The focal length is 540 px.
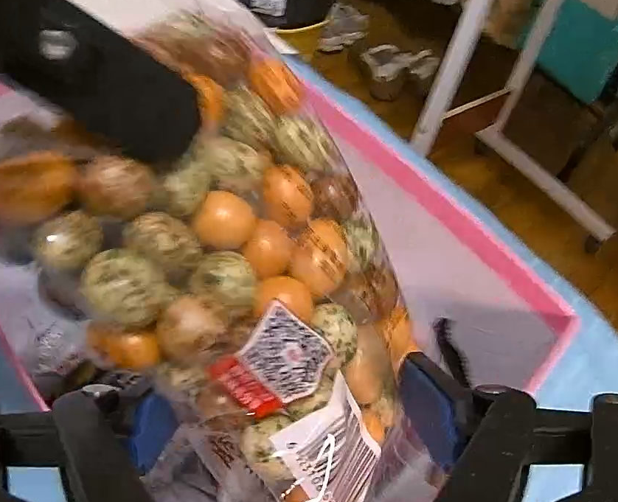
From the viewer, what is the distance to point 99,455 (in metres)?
0.07

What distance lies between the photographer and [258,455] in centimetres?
12.5

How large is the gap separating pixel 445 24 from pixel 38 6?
1714 millimetres

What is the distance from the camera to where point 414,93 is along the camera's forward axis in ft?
4.37

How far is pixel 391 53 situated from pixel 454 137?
0.29 meters

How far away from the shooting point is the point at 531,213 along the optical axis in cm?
112.9

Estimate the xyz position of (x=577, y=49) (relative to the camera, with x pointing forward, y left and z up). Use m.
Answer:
(1.119, -0.633, 0.468)

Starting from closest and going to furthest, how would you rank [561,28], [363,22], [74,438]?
[74,438] → [561,28] → [363,22]

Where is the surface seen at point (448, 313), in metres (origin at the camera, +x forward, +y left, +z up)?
(0.294, -0.076, -0.034)

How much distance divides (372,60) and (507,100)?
36.2cm

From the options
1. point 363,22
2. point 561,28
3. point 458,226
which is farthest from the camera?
point 363,22

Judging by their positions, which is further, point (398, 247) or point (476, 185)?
point (476, 185)

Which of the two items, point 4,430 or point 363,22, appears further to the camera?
point 363,22

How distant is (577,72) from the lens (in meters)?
1.17

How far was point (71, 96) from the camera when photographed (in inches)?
3.85

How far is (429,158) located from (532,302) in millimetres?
957

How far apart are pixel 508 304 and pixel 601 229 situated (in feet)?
3.15

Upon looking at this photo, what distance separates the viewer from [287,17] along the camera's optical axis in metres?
0.98

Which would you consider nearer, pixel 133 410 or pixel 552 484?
pixel 133 410

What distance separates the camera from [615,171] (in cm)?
131.3

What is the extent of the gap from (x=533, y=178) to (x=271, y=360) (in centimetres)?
115.7

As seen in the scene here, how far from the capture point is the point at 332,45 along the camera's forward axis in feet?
4.47

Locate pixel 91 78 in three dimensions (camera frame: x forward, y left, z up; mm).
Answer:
(98, 42, 34)
